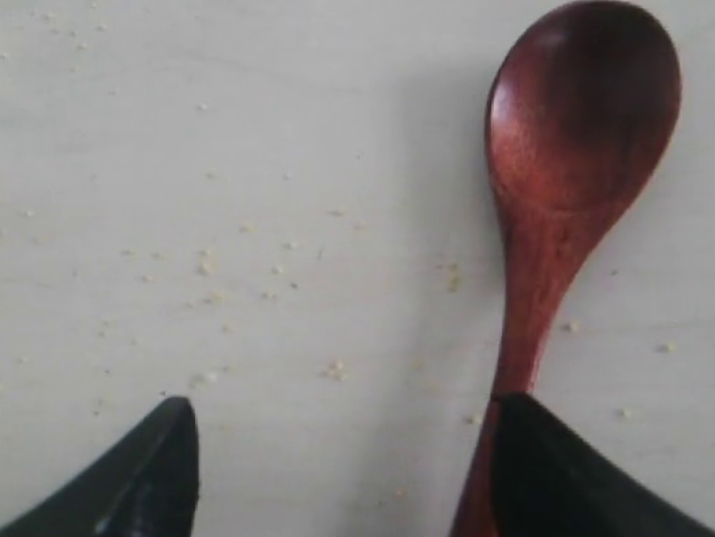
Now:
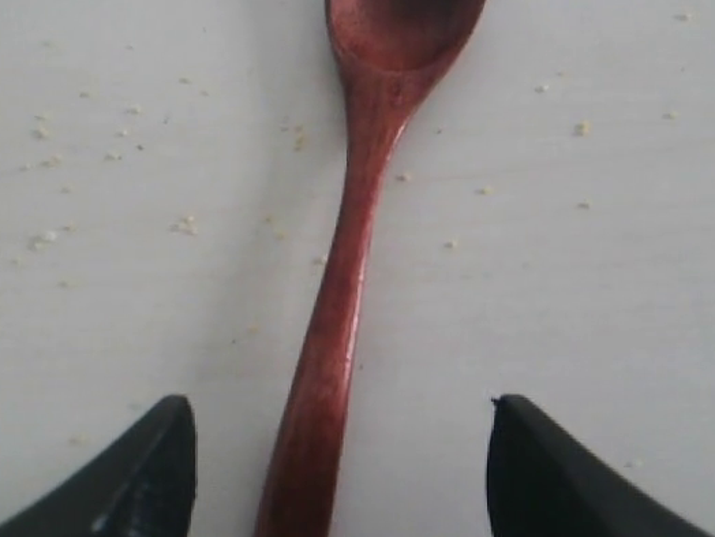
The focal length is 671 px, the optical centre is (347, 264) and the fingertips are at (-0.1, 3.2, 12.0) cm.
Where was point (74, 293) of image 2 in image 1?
[230, 436]
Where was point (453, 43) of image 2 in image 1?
[634, 179]
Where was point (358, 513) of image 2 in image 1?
out of view
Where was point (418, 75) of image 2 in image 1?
[590, 217]
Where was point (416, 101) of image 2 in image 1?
[587, 249]
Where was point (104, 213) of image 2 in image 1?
[259, 355]
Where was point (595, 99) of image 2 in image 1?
out of view
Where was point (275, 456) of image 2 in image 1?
out of view
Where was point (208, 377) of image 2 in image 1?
out of view
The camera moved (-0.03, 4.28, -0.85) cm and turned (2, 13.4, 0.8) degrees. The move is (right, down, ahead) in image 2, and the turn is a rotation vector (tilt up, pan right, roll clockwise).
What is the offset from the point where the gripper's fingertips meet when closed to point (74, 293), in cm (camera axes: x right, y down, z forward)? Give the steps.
In image 1: (230, 436)
Lens distortion: small
With the camera's turn undone = (230, 436) rotated by (-2, -13.4, -0.8) degrees = (59, 478)
Shift in y = 478 - 293 = 185 px
Pixels from centre = 478 - 264 = 214 px
Depth = (focal length * move down - pixels from centre * move ahead) / shift = (671 * 4.28 - 214 * (-0.85)) / 185 = (2871.88 - (-181.9)) / 185 = 3053.78 / 185 = 16.5 cm
Right of the camera = (x - centre x) * depth / focal length = (74 - 347) * 16.5 / 671 = -6.7 cm
Down from the camera = (y - centre y) * depth / focal length = (293 - 264) * 16.5 / 671 = 0.7 cm
Offset = (right, down, depth) - fingertips = (-6.7, 0.7, 16.5) - (-0.1, 3.2, 12.0) = (-6.6, -2.5, 4.5) cm
Between the fingers? no
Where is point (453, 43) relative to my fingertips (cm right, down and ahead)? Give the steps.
In image 1: (634, 179)
Lens distortion: small
With the camera's turn undone = (634, 179) rotated by (-2, -13.4, -0.8) degrees = (461, 205)
Shift in y = 205 - 43 = 162 px
Pixels from centre = 205 - 264 = -59 px
Depth = (focal length * move down - pixels from centre * move ahead) / shift = (671 * 4.28 - (-59) * (-0.85)) / 162 = (2871.88 - 50.15) / 162 = 2821.73 / 162 = 17.4 cm
Right of the camera = (x - centre x) * depth / focal length = (453 - 347) * 17.4 / 671 = 2.7 cm
Down from the camera = (y - centre y) * depth / focal length = (43 - 264) * 17.4 / 671 = -5.7 cm
Offset = (right, down, depth) - fingertips = (2.7, -5.7, 17.4) - (-0.1, 3.2, 12.0) = (2.8, -8.9, 5.4) cm
Between the fingers? no
